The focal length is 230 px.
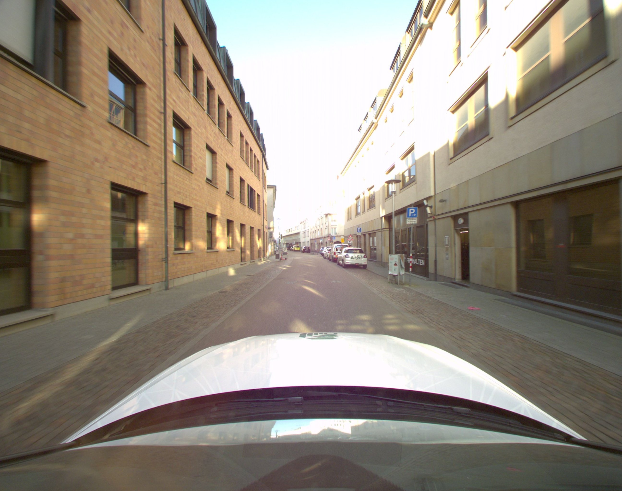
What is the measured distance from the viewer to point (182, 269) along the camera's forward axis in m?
10.1

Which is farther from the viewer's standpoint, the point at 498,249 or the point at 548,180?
the point at 498,249

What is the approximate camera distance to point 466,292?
7.55 m

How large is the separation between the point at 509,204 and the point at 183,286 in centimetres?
1183

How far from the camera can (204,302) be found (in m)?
6.94

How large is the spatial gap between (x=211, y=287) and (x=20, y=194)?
18.7 feet

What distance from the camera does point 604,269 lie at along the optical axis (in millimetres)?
4823

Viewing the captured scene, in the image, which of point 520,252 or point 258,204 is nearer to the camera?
point 520,252

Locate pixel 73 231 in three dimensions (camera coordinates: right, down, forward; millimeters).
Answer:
(-5737, -284, 5520)

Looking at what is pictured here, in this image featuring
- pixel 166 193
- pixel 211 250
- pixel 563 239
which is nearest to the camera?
pixel 563 239

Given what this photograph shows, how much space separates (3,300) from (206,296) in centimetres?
416

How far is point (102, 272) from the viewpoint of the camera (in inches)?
246

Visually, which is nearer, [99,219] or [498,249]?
[99,219]

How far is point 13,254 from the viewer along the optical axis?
4.64 meters

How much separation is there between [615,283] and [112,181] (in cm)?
1190

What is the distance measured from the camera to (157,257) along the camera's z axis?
846 cm

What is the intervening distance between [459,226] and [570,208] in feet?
12.5

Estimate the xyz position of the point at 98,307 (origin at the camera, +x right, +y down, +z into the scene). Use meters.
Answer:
(-5.70, 1.64, 6.12)

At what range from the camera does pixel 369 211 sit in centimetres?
2277

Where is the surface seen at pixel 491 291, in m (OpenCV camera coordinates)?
(5.64, 1.51, 7.47)

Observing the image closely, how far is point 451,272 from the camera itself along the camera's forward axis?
9.72m

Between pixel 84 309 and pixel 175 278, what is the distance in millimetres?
3872

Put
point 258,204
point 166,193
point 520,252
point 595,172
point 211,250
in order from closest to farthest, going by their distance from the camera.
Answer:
1. point 595,172
2. point 520,252
3. point 166,193
4. point 211,250
5. point 258,204
